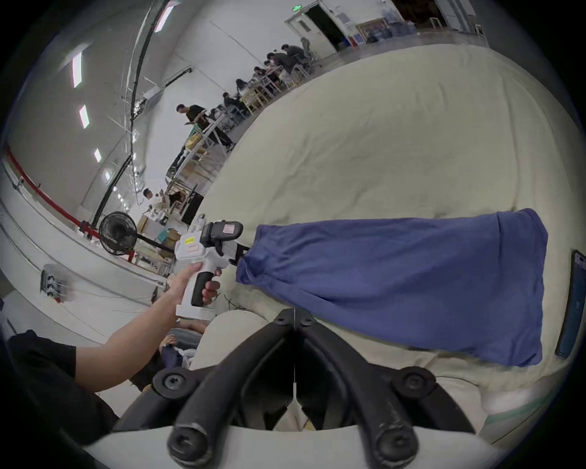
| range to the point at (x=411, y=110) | 290 mm |
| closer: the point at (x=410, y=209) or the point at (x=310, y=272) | the point at (x=410, y=209) |
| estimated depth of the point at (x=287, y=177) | 480 mm |
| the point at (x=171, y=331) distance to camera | 666 mm |
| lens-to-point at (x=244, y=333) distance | 256 mm |
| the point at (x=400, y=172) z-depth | 258 mm |
